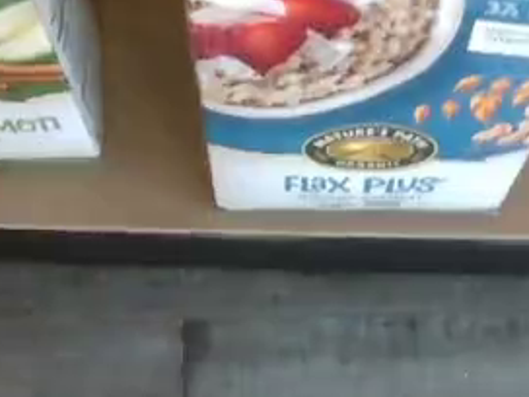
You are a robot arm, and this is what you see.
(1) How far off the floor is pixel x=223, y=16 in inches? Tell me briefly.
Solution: Pixel x=223, y=16 is 9.9 inches above the floor.
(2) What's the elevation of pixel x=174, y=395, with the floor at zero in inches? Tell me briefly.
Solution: Measured up from the floor, pixel x=174, y=395 is at 0.0 inches.
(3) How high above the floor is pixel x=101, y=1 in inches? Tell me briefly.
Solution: Pixel x=101, y=1 is 3.1 inches above the floor.
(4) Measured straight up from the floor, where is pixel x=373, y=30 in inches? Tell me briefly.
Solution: Measured up from the floor, pixel x=373, y=30 is at 9.3 inches.
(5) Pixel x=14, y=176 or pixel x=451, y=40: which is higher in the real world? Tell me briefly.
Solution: Of pixel x=14, y=176 and pixel x=451, y=40, pixel x=451, y=40 is higher.
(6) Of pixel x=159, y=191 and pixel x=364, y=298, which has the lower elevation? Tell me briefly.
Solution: The one that's lower is pixel x=364, y=298.
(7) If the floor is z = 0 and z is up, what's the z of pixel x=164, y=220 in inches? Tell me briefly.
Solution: Relative to the floor, the height of pixel x=164, y=220 is 3.1 inches.
